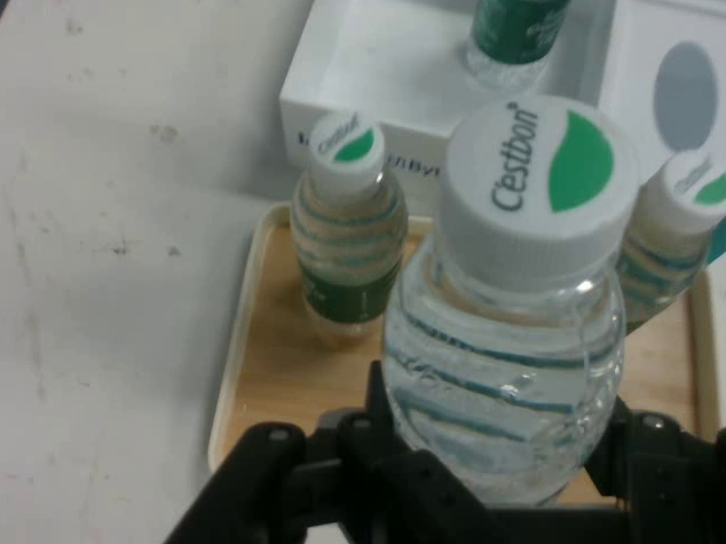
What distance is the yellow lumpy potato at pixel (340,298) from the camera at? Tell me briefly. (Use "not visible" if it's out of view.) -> not visible
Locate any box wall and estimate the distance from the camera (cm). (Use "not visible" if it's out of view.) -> (341,88), 53.4 cm
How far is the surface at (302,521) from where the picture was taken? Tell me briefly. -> The surface at (302,521) lies at roughly 12.8 cm from the camera.
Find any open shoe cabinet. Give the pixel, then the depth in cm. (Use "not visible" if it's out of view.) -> not visible
